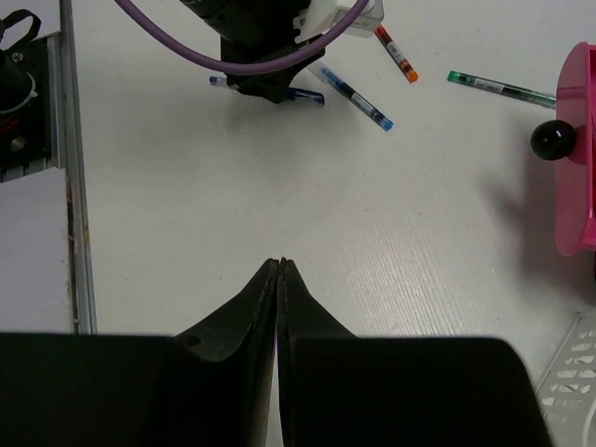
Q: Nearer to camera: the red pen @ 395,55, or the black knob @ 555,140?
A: The black knob is closest.
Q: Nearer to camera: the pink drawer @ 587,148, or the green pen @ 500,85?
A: The pink drawer is closest.
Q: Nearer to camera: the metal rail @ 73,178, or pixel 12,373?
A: Pixel 12,373 is closest.
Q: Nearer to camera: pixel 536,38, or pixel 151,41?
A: Pixel 536,38 is closest.
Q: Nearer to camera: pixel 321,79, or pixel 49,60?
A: Pixel 321,79 is closest.
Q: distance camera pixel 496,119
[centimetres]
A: Maybe 42.2cm.
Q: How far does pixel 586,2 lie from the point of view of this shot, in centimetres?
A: It's about 46.2cm away.
